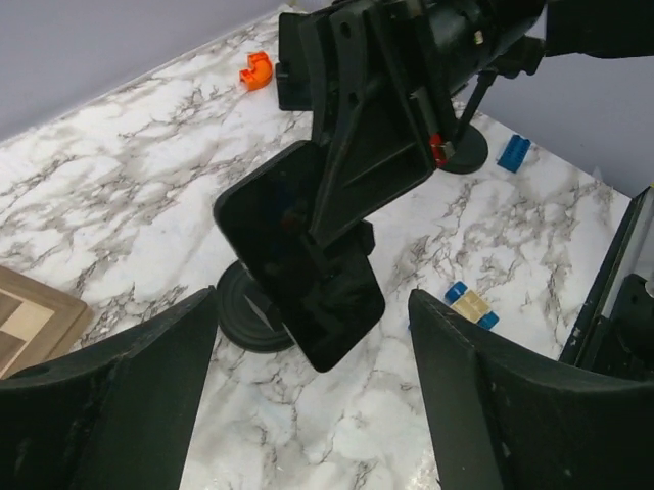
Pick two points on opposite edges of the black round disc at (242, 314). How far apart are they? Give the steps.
True size: about 9.9 cm
Endpoints: (219, 280), (268, 352)
Apparent size = sqrt((268 - 219)^2 + (352 - 280)^2) = 87 px
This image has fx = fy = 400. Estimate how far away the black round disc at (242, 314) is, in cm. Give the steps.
Depth = focal length * true size / apparent size = 400 * 9.9 / 87 = 45.5 cm
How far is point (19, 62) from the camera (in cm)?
49.2
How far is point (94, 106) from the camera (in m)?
0.57
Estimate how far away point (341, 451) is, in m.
0.38
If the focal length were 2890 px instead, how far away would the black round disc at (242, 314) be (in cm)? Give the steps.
Depth = focal length * true size / apparent size = 2890 * 9.9 / 87 = 328.9 cm
